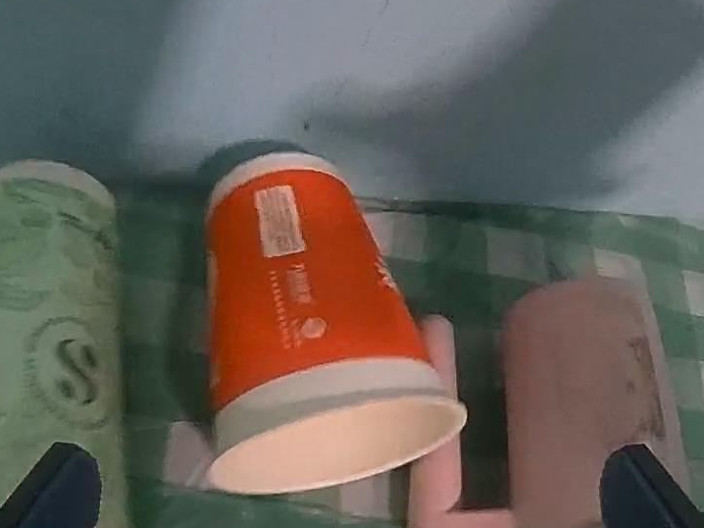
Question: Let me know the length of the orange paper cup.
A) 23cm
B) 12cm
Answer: B

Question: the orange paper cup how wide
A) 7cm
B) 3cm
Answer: A

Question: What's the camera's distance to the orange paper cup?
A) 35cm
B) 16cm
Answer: B

